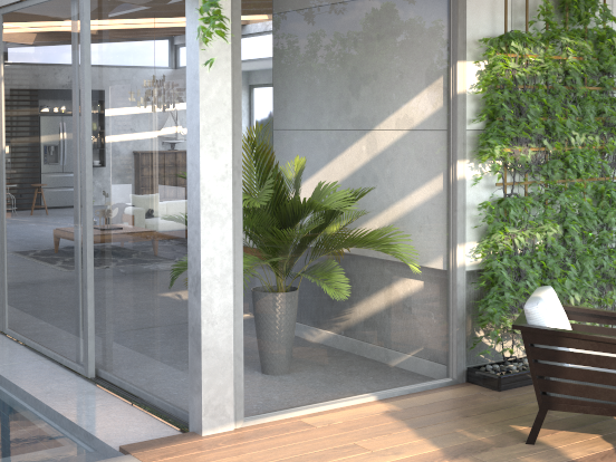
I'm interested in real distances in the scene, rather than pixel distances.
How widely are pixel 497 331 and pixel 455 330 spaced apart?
0.88 ft

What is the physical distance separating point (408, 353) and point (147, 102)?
232cm

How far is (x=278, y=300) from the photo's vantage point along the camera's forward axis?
5.86 meters

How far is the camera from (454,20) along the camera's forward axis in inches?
255

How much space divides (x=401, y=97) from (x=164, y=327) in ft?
6.78

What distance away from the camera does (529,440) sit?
5.49 meters

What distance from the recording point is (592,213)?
7.14 m

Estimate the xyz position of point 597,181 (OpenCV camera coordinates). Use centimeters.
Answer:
(207, -36, 718)

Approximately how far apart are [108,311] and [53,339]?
35.4 inches

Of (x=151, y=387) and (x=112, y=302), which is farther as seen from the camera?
(x=112, y=302)

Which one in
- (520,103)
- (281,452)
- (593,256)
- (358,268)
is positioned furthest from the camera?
(593,256)

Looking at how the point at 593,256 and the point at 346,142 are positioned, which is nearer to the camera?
the point at 346,142

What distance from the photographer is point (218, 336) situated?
5.57m

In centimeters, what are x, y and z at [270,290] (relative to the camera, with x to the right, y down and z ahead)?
(-22, 35, 582)

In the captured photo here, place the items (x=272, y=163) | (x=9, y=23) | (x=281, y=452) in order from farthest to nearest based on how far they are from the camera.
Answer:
(x=9, y=23), (x=272, y=163), (x=281, y=452)

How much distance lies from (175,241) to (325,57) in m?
1.42

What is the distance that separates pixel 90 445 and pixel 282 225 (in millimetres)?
1665

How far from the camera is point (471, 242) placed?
6713 mm

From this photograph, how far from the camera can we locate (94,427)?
5793mm

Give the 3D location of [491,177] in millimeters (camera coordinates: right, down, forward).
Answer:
(1241, -363, 6776)

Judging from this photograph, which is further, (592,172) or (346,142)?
(592,172)

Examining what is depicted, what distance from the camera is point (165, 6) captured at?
5.82 m

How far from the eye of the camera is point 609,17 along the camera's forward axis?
22.8 feet
